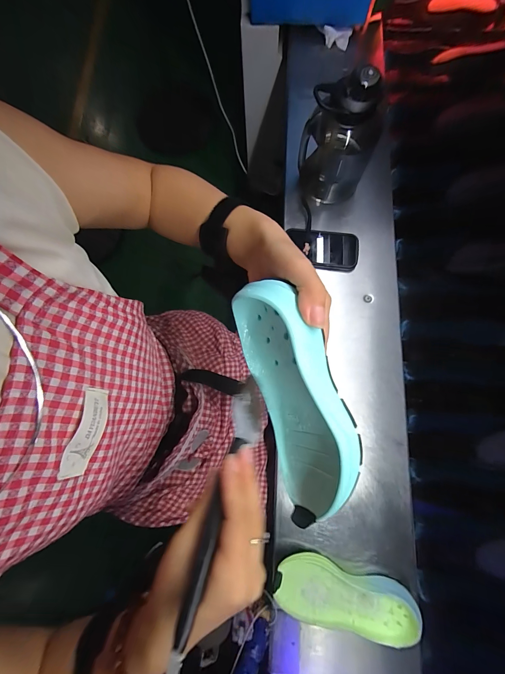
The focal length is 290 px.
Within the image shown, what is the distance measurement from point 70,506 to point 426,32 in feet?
4.257

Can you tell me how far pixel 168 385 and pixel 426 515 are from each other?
552 millimetres

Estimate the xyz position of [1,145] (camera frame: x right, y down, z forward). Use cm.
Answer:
(-13.7, -10.5, 15.9)

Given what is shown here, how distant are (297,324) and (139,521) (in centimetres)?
50.5

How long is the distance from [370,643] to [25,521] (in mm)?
553

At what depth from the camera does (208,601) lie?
6.83 inches

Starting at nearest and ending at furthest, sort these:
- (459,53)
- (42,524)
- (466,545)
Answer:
1. (42,524)
2. (466,545)
3. (459,53)

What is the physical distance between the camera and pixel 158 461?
420 mm

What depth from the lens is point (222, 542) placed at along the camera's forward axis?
18.3 centimetres

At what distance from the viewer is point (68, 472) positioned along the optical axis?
212 millimetres

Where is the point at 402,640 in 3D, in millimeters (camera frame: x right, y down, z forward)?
(222, 450, 432)

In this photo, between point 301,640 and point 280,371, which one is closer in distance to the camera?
point 280,371

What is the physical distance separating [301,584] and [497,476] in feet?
1.334

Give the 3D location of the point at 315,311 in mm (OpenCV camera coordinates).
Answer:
(44, -18, 203)

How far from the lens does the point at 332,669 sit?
46.6cm

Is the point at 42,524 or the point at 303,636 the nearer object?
the point at 42,524

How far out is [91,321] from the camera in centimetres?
23.0

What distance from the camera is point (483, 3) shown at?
2.434 ft

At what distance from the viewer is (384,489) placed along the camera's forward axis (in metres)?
0.516

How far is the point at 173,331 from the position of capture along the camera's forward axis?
1.755 feet

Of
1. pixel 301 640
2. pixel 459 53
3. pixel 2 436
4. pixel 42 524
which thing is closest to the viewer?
pixel 2 436

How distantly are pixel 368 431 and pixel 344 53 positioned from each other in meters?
0.914

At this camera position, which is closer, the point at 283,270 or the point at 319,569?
the point at 283,270
